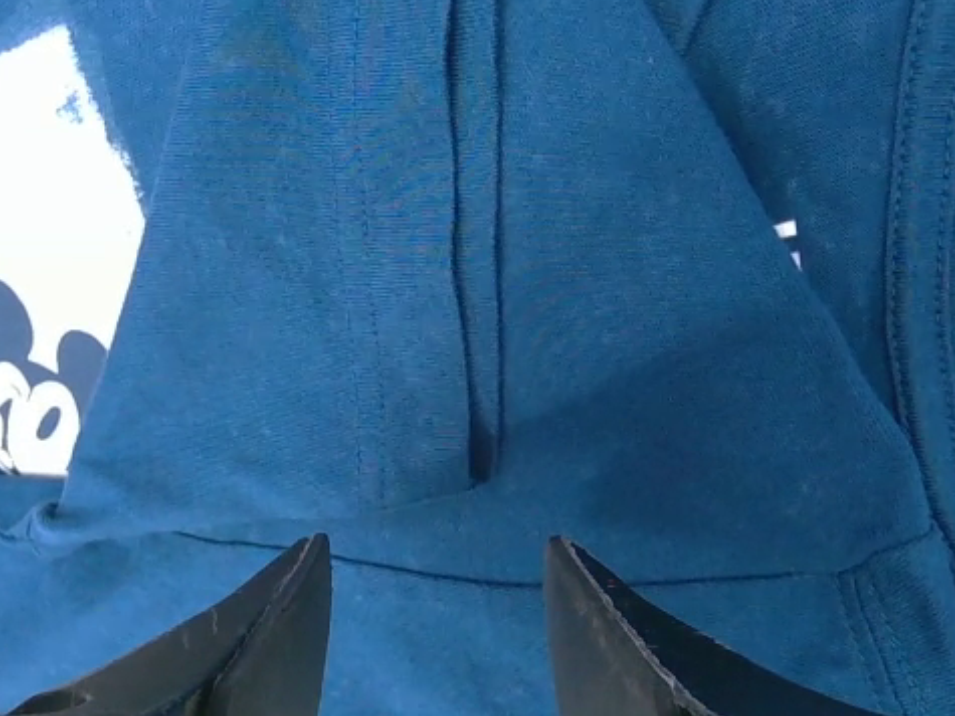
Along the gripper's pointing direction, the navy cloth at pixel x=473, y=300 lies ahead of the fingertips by 4.1 centimetres.
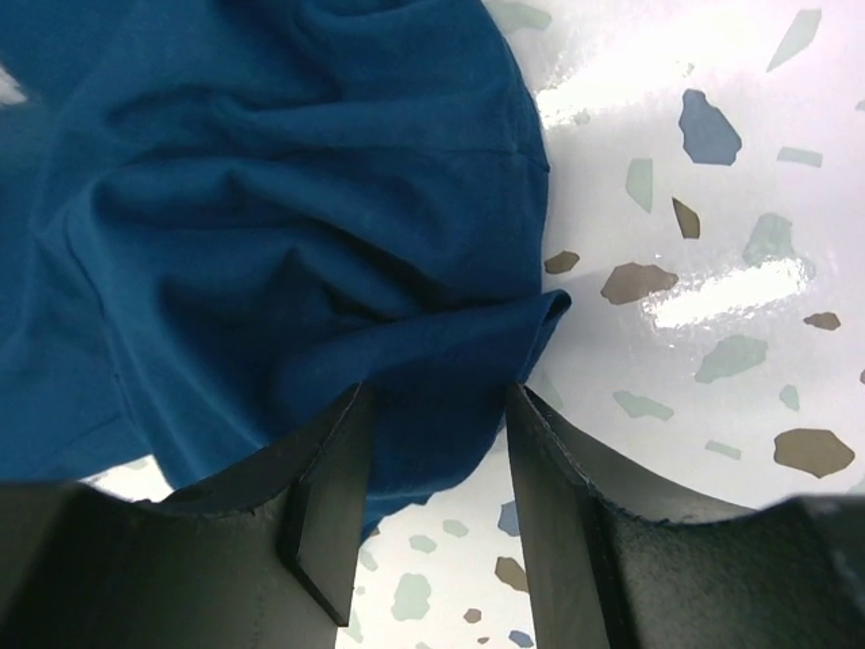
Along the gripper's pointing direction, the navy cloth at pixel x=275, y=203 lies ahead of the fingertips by 5.1 centimetres.
